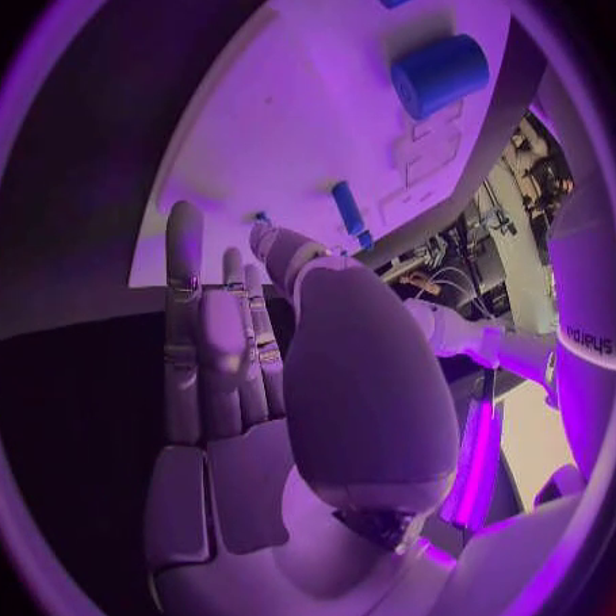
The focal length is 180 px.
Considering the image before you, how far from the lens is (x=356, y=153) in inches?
5.09

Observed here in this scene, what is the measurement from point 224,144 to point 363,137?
0.335ft

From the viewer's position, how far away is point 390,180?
0.181 m

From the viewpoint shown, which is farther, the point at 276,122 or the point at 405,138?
the point at 405,138

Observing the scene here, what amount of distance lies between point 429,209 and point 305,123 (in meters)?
0.362

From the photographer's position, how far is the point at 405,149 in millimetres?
129

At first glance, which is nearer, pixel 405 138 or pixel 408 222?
pixel 405 138

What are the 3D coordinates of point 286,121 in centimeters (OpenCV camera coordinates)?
(-1.2, -8.8, 8.5)

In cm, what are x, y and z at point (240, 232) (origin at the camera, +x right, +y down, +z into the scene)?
(-6.3, -5.8, 15.9)

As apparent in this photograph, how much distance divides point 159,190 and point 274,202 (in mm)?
91

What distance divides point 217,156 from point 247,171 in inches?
0.93

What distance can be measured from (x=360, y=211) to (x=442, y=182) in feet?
0.507

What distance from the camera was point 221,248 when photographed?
0.166 meters

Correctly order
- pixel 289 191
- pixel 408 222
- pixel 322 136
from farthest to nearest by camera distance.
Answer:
pixel 408 222
pixel 289 191
pixel 322 136

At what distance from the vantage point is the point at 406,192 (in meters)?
0.211

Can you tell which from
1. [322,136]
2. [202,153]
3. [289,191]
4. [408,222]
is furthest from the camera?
[408,222]

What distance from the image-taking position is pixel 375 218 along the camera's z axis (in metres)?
0.261

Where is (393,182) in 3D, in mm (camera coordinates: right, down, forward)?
(102, -120, 185)

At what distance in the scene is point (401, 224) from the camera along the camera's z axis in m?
0.340

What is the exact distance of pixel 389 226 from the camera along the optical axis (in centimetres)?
32.3

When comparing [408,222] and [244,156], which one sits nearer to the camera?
[244,156]

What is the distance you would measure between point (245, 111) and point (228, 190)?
0.163ft

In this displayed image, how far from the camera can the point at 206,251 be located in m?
0.157
